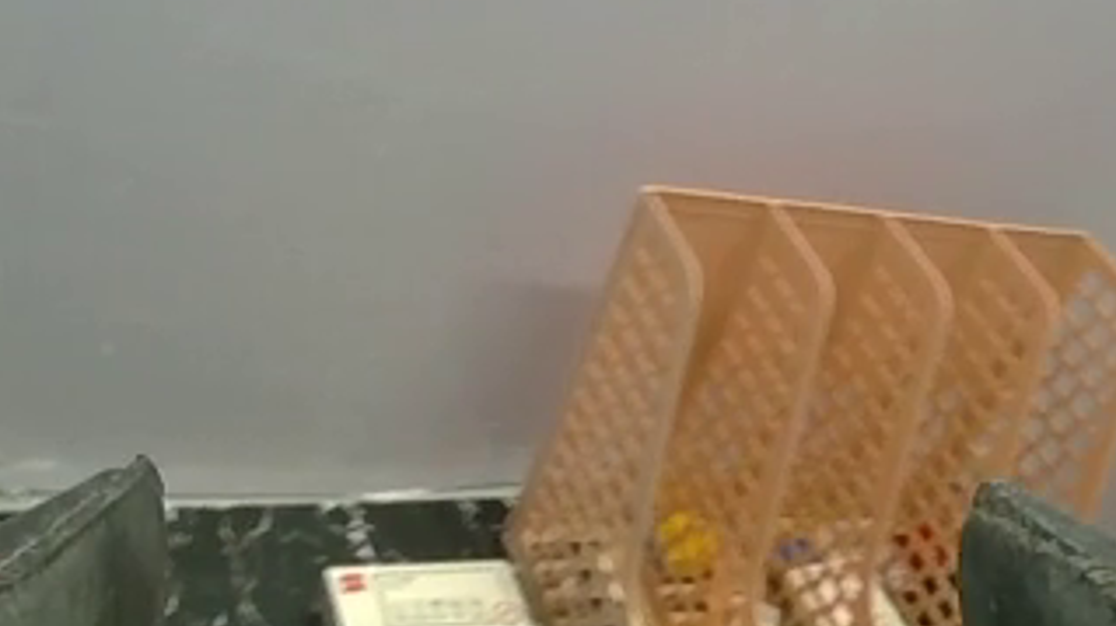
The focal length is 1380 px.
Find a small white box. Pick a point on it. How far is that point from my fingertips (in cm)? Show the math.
Where the fingertips would meet: at (555, 514), depth: about 14.9 cm
Small white box: at (400, 617), depth: about 76.7 cm
Forward = object depth - fingertip depth = 76.7 - 14.9 = 61.8 cm
Right of the fingertips: about -9.4 cm
Down from the fingertips: about 13.6 cm
Total distance = sqrt(forward^2 + right^2 + down^2) = sqrt(61.8^2 + (-9.4)^2 + 13.6^2) = 64.0 cm
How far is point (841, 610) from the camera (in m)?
0.843
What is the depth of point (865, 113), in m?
0.861
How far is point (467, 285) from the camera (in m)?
0.837
